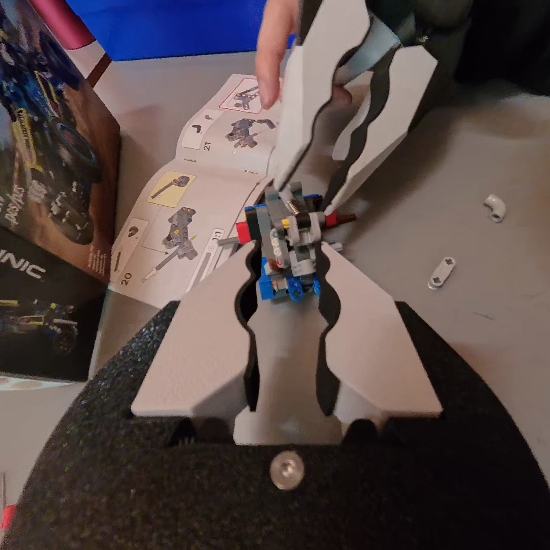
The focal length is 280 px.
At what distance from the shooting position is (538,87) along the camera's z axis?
233 millimetres

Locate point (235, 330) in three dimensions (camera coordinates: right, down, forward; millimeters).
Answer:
(-11, 16, 85)

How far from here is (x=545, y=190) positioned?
19.4 centimetres

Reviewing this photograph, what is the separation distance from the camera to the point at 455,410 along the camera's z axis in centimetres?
6.1

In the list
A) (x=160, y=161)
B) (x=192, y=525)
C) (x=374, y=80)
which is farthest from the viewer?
(x=160, y=161)

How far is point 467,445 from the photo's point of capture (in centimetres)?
5.5

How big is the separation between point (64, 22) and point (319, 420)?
556 millimetres

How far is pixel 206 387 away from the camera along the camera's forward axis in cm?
6.9

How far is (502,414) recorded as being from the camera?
0.06 m

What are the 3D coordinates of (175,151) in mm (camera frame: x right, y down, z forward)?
(-96, -120, 282)

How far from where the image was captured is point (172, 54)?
0.36m

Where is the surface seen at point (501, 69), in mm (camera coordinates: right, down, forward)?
(191, -173, 229)

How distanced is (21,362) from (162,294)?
8.2cm

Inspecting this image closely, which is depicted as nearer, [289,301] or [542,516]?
[542,516]

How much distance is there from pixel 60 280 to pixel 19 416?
9.4cm

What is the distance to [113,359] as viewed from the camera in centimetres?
7.7

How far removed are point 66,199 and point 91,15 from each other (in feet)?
0.92

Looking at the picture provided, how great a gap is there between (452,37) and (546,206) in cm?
13.0

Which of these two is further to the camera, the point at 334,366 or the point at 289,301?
the point at 289,301

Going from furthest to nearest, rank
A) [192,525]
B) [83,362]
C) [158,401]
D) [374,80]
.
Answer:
1. [83,362]
2. [374,80]
3. [158,401]
4. [192,525]

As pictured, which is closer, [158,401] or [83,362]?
[158,401]

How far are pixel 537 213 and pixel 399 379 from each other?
20.5 cm

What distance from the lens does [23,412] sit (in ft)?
0.63
